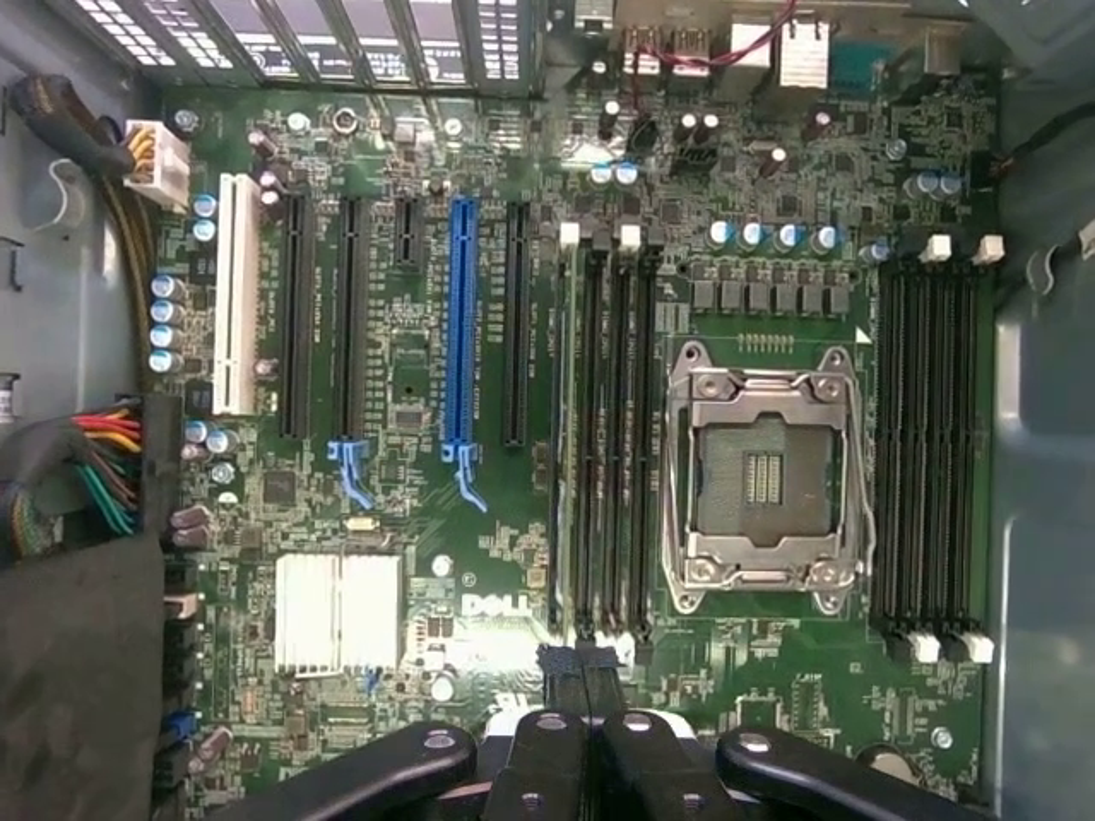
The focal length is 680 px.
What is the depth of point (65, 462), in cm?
19.9
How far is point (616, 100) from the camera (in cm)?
26.0
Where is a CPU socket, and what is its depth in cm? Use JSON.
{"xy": [762, 457], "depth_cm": 25.9}
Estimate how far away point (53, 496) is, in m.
0.198
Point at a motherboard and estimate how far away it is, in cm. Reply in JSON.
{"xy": [603, 366], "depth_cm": 25.9}
